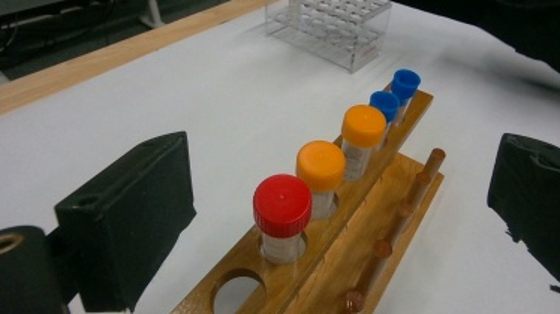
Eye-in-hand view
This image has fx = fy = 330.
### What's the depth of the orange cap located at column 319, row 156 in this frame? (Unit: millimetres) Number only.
139

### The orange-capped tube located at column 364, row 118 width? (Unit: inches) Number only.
0.7

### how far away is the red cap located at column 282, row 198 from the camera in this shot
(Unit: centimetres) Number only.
11.3

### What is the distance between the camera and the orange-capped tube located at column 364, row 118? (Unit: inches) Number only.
6.3

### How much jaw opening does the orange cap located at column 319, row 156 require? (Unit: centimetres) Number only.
2.0

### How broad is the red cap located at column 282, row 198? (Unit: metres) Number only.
0.019

